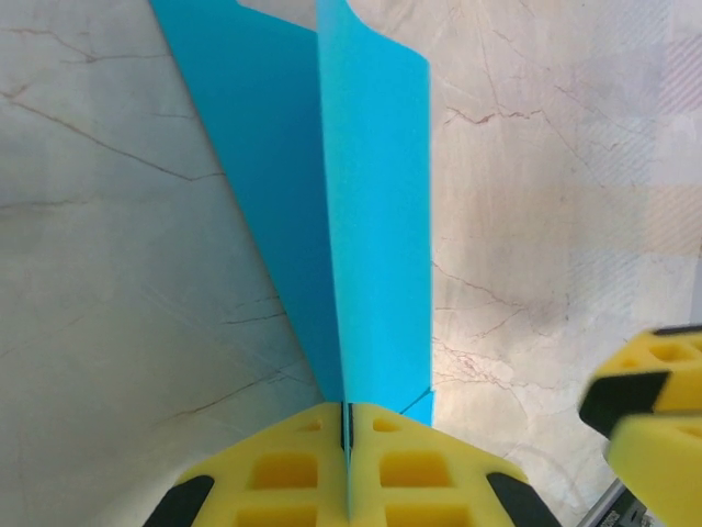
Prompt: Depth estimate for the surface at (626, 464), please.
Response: 11 cm

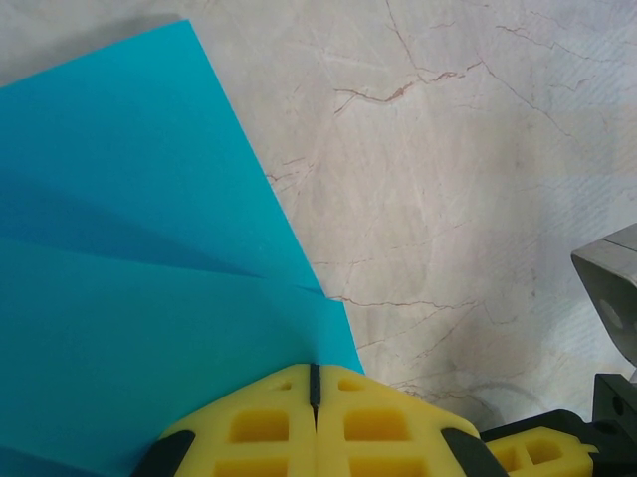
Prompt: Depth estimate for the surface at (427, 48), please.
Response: 11 cm

